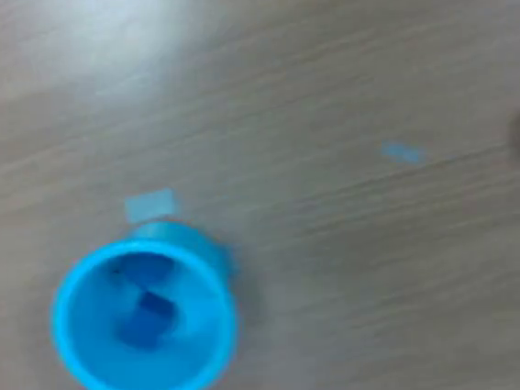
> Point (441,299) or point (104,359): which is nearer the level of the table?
point (441,299)
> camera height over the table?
about 35.1 centimetres
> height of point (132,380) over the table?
about 5.9 centimetres
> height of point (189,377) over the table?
about 7.0 centimetres
